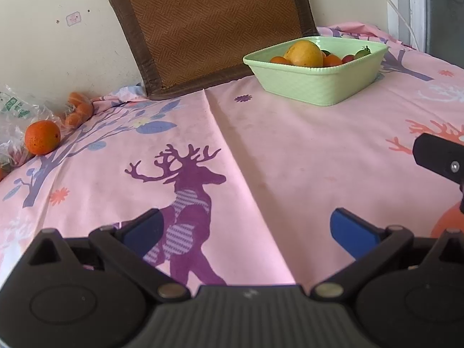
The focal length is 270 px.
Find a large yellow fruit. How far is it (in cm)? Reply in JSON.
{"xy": [304, 52], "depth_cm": 33.9}
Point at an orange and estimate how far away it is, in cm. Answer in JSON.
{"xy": [42, 137], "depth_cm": 35.6}
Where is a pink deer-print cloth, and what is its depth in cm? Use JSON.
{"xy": [246, 171], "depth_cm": 24.1}
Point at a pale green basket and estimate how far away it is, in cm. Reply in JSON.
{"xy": [318, 86], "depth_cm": 29.5}
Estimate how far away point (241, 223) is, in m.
0.192
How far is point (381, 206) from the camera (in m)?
0.183
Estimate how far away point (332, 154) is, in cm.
24.0
